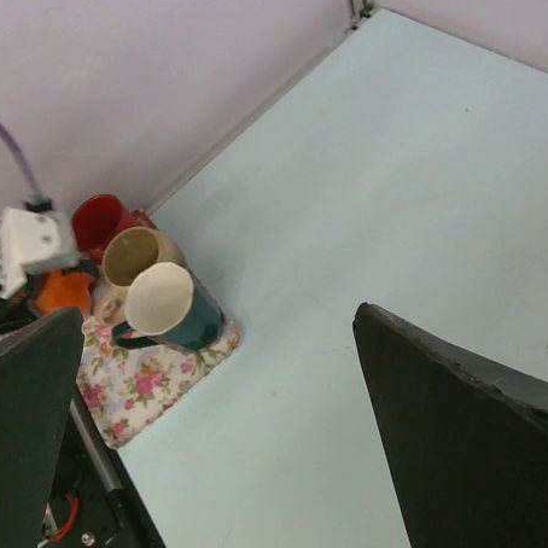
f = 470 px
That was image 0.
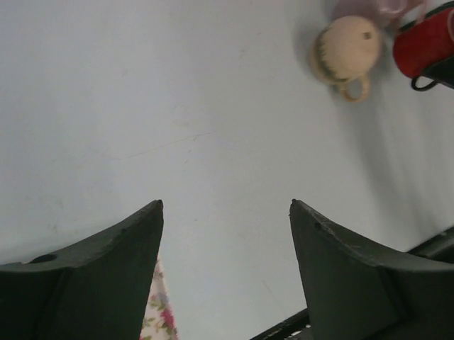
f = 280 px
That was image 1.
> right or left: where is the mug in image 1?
right
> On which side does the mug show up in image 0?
left
